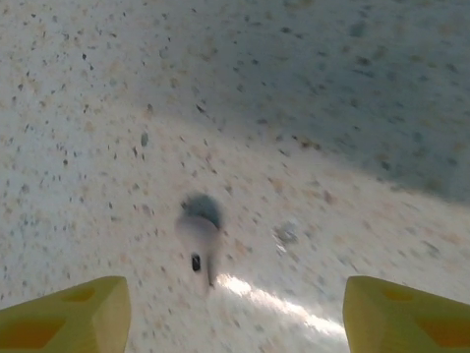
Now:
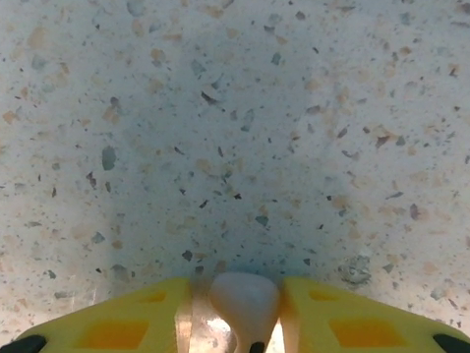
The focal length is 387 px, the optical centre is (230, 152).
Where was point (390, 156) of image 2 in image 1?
[311, 157]
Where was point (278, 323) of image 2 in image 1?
[236, 260]
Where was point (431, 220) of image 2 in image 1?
[339, 204]
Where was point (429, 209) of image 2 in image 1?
[337, 196]
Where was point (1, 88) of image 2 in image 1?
[94, 94]
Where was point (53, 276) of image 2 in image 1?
[111, 207]
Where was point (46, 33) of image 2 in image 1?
[118, 66]
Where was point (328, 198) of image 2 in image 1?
[270, 179]
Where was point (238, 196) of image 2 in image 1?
[214, 171]
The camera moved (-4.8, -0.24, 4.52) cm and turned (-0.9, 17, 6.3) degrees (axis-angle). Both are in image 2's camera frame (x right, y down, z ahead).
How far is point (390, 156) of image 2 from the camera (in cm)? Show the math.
Same point in image 1: (311, 157)
Lens distortion: small
With the camera's turn undone = (311, 157) rotated by (0.9, -17, -6.3) degrees = (195, 148)
Disparity in x = 195 − 390 = -195 px
Pixels from centre = 195 − 230 = -35 px
Depth = (focal length × move right − pixels from centre × move ahead) / disparity = (387 × (-4.8) − (-35) × 4.52) / (-195) = (-1857.6 − (-158.2)) / (-195) = -1699.4 / (-195) = 8.7 cm
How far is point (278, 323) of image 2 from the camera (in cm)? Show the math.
Same point in image 1: (236, 260)
Lens distortion: small
With the camera's turn undone = (236, 260) rotated by (0.9, -17, -6.3) degrees = (131, 262)
Disparity in x = 131 − 278 = -147 px
Pixels from centre = 131 − 230 = -99 px
Depth = (focal length × move right − pixels from centre × move ahead) / disparity = (387 × (-4.8) − (-99) × 4.52) / (-147) = (-1857.6 − (-447.48)) / (-147) = -1410.12 / (-147) = 9.6 cm
